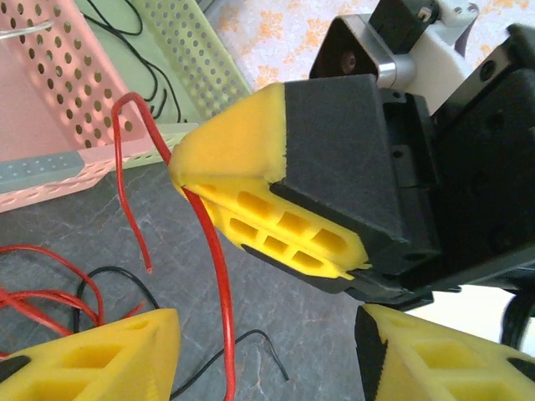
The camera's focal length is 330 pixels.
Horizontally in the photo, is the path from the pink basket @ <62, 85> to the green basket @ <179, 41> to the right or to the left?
Right
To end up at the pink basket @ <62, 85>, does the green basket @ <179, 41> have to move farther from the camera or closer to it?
Closer
